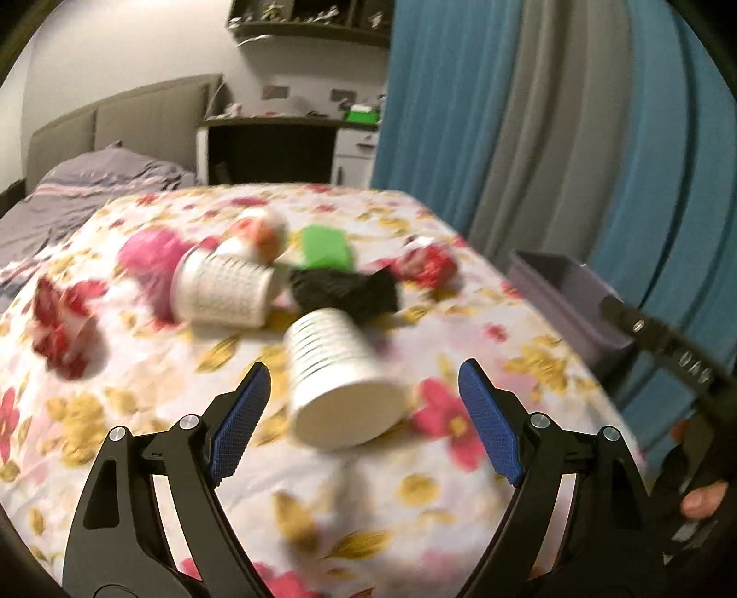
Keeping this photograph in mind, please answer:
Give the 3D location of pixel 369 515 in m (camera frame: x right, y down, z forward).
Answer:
(0.002, 0.129, 0.124)

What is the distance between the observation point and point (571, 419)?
19.0 cm

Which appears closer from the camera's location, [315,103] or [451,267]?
[451,267]

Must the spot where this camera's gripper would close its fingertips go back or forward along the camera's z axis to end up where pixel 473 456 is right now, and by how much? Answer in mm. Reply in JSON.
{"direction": "forward", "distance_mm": 34}

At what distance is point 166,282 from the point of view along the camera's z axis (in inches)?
8.09

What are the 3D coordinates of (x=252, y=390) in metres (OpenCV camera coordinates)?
(-0.041, 0.035, 0.092)

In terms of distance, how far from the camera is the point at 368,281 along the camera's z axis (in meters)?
0.23

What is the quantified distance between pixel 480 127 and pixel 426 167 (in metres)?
0.33

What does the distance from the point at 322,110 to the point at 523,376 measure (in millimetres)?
1935

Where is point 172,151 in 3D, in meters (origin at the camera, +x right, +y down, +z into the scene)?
(-1.099, -0.809, 1.169)

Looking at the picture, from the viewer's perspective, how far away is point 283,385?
193mm

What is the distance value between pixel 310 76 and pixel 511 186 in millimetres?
1645

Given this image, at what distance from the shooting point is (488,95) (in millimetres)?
504

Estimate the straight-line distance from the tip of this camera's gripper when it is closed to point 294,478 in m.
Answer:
0.09

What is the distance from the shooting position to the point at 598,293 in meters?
0.39

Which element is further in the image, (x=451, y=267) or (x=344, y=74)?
(x=344, y=74)

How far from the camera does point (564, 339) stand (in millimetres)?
286

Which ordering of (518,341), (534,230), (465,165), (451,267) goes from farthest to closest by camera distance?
(465,165), (534,230), (451,267), (518,341)

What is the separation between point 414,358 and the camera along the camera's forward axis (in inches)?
9.35

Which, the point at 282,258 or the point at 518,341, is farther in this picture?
the point at 282,258

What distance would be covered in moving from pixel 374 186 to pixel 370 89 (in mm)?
891

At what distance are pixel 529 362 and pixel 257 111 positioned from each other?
1.96 m

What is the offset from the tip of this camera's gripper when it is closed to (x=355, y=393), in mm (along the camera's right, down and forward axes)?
(-5, 17, 6)

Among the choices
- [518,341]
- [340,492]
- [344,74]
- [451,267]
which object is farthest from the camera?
[344,74]

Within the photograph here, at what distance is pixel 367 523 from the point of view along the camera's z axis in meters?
0.12

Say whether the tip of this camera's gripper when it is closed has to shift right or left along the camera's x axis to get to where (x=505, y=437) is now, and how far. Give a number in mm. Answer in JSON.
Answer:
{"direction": "right", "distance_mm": 42}

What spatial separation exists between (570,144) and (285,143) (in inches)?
52.96
